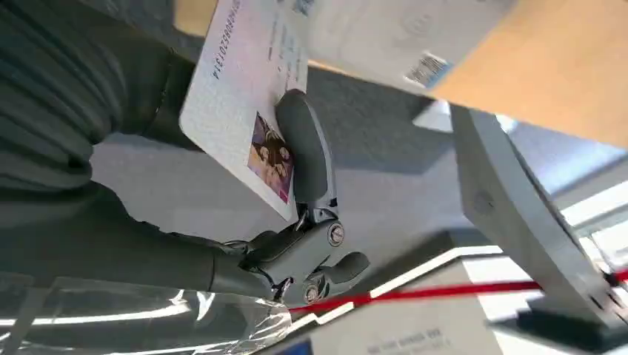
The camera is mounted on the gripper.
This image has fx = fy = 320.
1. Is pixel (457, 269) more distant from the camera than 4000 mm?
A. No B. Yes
A
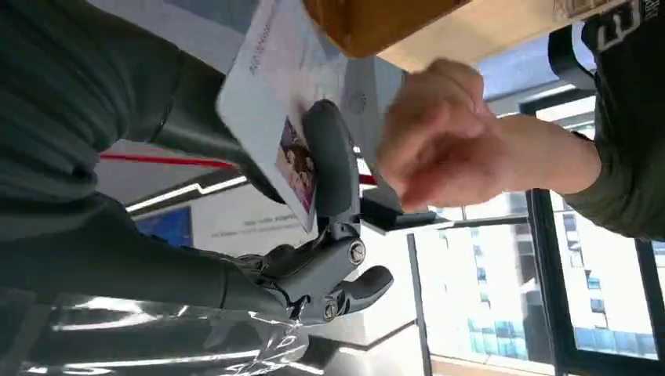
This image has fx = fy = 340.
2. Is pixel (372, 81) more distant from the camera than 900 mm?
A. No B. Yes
B
